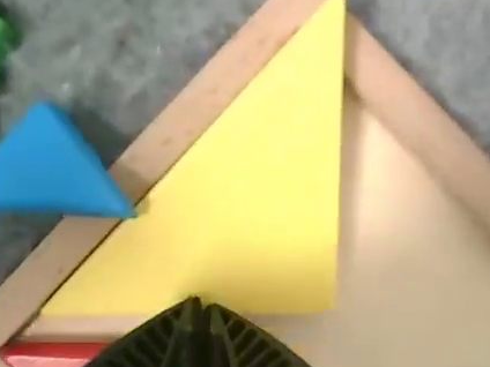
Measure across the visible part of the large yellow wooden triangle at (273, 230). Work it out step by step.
Physical span ≈ 4.5 cm
Edges: (187, 151), (335, 287)
Span in pixels = √((335 - 187)² + (287 - 151)²) = 201 px
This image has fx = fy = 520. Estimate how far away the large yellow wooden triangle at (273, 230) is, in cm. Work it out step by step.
Depth = focal length × physical span / span in pixels = 520 × 4.5 / 201 = 11.6 cm
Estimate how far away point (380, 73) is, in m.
0.112
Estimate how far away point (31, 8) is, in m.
0.117
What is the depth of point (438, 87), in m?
0.120
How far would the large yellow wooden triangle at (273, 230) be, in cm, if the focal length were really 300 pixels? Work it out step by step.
Depth = focal length × physical span / span in pixels = 300 × 4.5 / 201 = 6.7 cm
